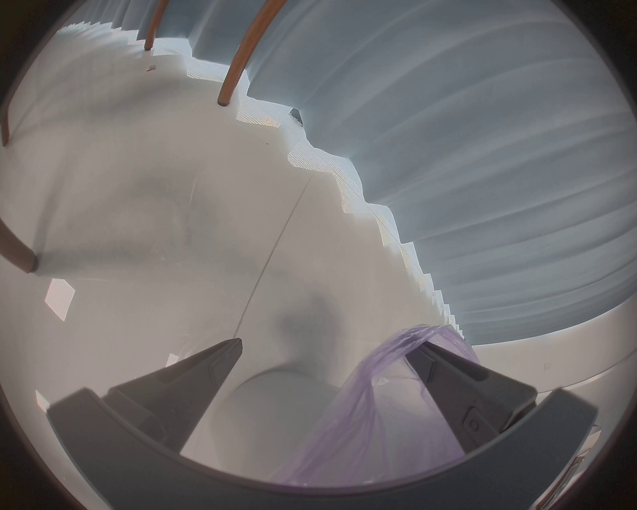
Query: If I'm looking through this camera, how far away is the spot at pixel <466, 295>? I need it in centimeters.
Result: 69.6 centimeters
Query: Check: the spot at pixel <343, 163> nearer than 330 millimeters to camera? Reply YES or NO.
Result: NO
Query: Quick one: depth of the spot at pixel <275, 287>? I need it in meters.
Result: 0.252 meters
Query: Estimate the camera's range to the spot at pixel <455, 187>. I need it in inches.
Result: 15.0 inches
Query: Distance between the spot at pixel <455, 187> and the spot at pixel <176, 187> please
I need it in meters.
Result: 0.614 meters
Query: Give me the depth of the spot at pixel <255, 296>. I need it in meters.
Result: 0.229 meters
